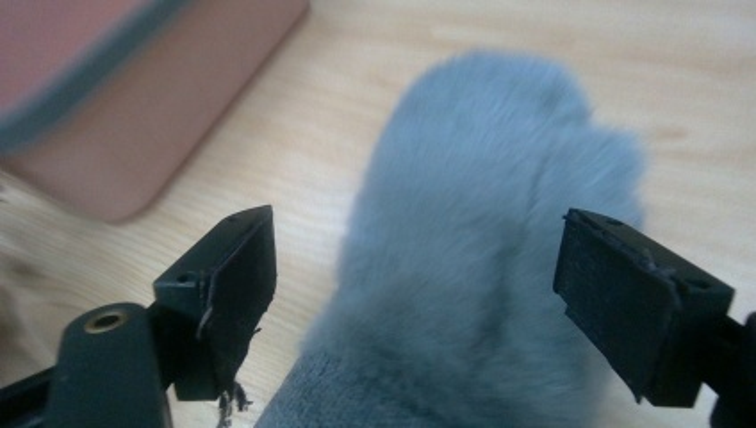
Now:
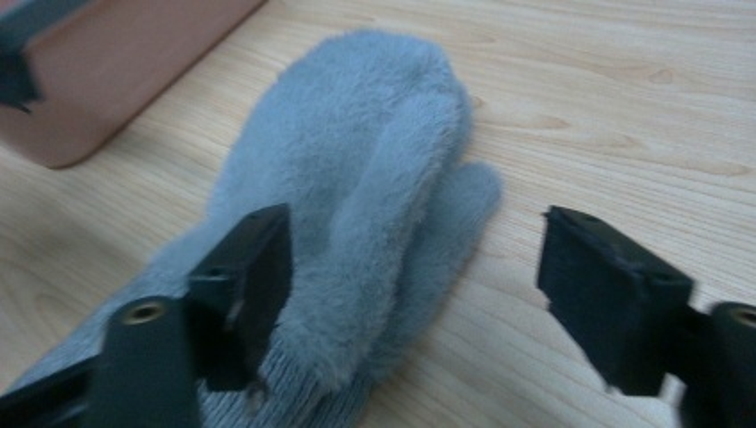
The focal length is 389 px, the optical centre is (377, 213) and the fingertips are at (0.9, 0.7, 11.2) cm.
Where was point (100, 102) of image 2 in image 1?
[156, 147]
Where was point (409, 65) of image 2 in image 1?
[541, 91]
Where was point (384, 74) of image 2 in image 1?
[519, 105]
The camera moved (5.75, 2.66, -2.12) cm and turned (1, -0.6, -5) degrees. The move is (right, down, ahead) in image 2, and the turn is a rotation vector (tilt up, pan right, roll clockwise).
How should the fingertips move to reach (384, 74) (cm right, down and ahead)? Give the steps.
In image 1: (519, 105)
Lens distortion: small
With the camera's turn undone = (519, 105) rotated by (-1, 0.6, 5) degrees = (532, 125)
Shift in x = 532 - 384 = 148 px
Pixels from centre = 532 - 377 = 155 px
Depth = (focal length × move right - pixels from centre × move ahead) / shift = (389 × 5.75 - 155 × (-2.12)) / 148 = (2236.75 - (-328.6)) / 148 = 2565.35 / 148 = 17.3 cm
Right of the camera = (x - centre x) × depth / focal length = (384 - 377) × 17.3 / 389 = 0.3 cm
Down from the camera = (y - centre y) × depth / focal length = (74 - 213) × 17.3 / 389 = -6.2 cm
From the fingertips = (right, down, depth) - fingertips = (0.3, -6.2, 17.3) - (0.9, 0.7, 11.2) = (-0.6, -6.9, 6.1) cm
If I closed now, would that point be between the fingertips? no
